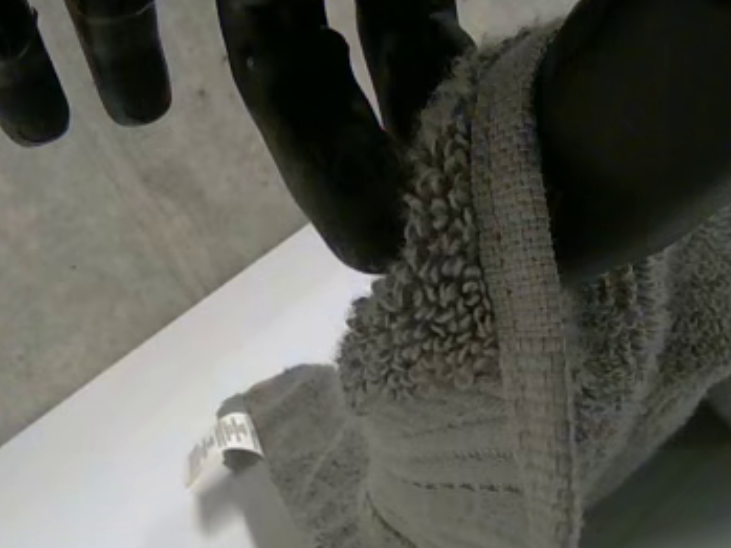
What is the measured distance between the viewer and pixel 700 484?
0.253m

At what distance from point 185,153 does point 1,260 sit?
180mm

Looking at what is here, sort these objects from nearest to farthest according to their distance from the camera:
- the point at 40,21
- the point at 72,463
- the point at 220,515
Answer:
the point at 220,515 < the point at 72,463 < the point at 40,21

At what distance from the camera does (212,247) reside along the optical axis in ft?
2.498

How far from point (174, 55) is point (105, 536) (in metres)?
0.446

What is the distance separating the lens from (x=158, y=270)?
735 mm

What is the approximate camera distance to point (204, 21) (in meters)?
0.746

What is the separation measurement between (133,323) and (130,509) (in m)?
0.299

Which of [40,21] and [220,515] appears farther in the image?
[40,21]

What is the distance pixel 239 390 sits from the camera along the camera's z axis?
20.82 inches

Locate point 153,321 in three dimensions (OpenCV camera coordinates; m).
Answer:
(-0.188, 0.043, 0.735)

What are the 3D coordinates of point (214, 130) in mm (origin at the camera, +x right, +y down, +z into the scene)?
(-135, -127, 757)

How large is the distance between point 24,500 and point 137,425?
88 millimetres

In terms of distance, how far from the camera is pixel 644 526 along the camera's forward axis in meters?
0.248

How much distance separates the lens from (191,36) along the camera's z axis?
742mm

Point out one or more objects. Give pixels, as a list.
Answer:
- towel [463, 540]
- label [223, 444]

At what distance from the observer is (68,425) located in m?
0.631

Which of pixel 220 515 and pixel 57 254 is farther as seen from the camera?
pixel 57 254
